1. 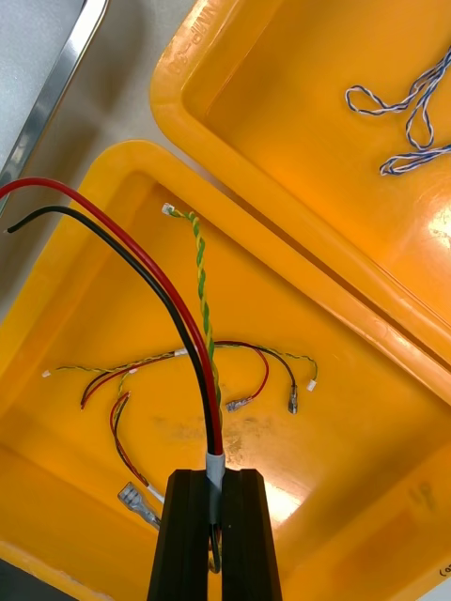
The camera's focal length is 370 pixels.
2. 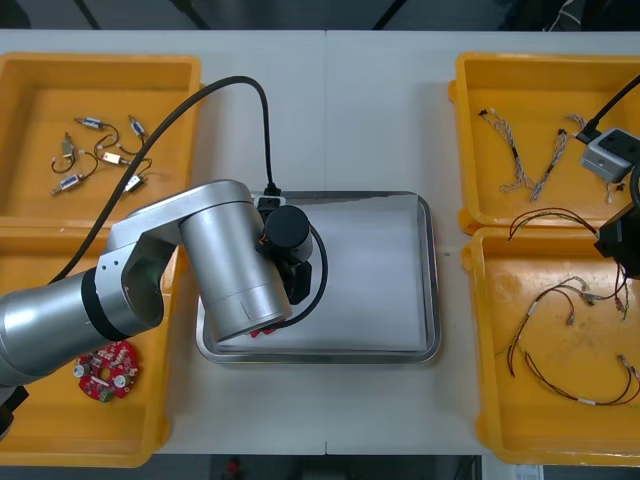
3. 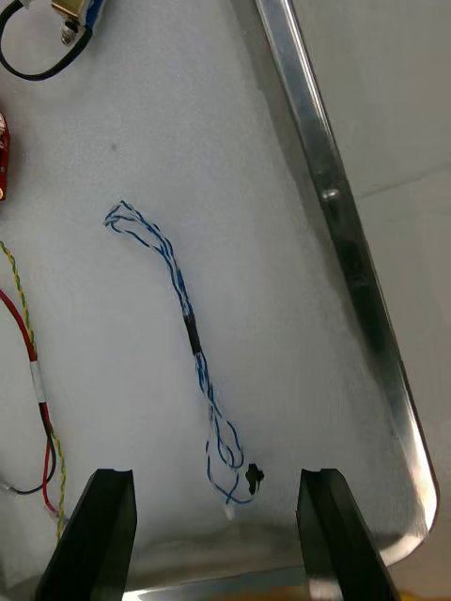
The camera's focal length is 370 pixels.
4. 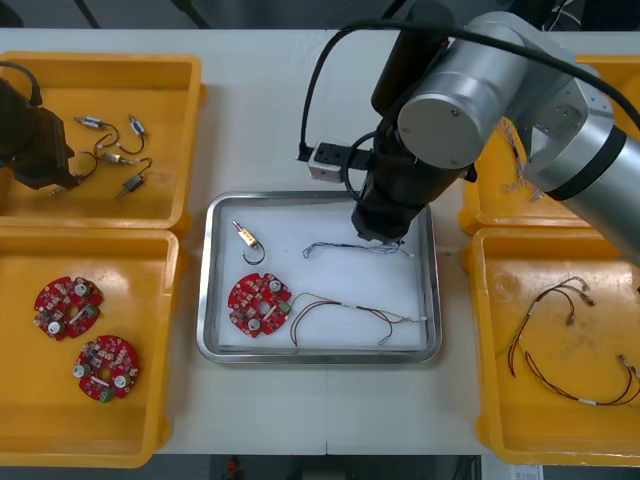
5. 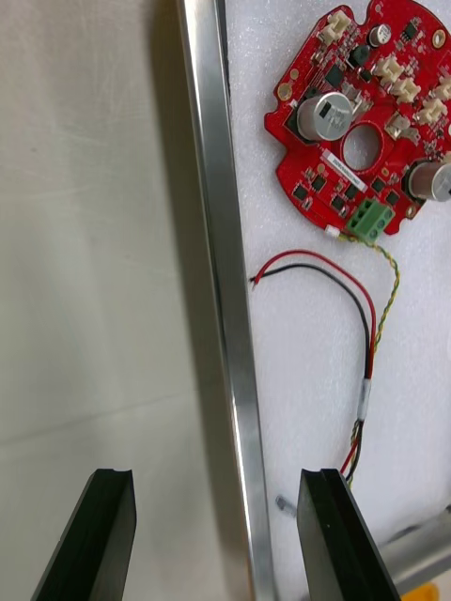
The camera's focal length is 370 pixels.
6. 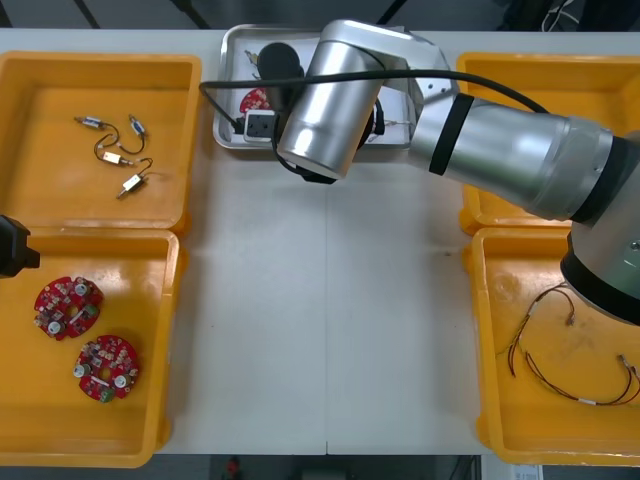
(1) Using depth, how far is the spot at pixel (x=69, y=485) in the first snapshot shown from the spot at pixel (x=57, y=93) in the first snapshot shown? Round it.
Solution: It's about 12 in.
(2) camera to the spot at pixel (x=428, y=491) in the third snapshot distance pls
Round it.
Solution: The spot at pixel (x=428, y=491) in the third snapshot sits about 6 in away.
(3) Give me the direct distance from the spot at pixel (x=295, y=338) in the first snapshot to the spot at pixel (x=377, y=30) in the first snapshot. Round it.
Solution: Around 8 in, point to point.
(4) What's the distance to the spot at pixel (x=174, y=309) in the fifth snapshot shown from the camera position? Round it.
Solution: Close to 6 in.
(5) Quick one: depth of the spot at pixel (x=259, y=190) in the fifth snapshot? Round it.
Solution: Looks like 6 in.
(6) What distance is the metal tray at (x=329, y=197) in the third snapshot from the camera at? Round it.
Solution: It's 6 in away.
